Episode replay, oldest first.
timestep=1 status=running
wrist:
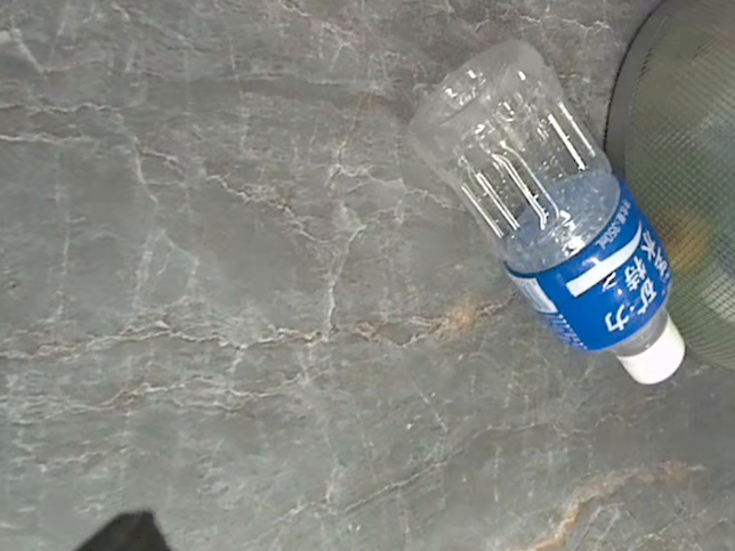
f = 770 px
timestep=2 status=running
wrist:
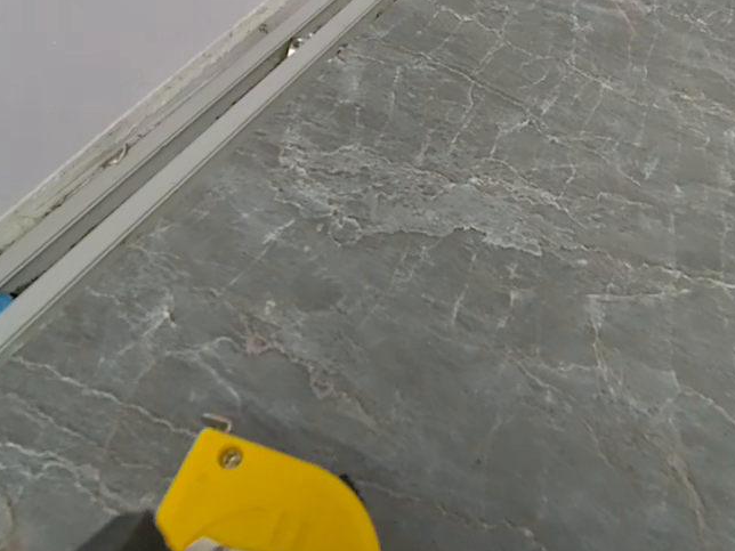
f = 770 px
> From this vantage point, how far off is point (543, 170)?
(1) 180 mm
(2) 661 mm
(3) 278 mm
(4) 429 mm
3
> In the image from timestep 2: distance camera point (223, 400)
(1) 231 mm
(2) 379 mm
1
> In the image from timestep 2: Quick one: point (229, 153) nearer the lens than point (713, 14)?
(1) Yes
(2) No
1
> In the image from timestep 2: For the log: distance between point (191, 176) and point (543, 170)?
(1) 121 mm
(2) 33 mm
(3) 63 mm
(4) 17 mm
1
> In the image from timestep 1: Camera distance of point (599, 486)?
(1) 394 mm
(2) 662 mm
1
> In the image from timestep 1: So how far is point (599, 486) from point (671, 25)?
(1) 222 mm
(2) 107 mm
1
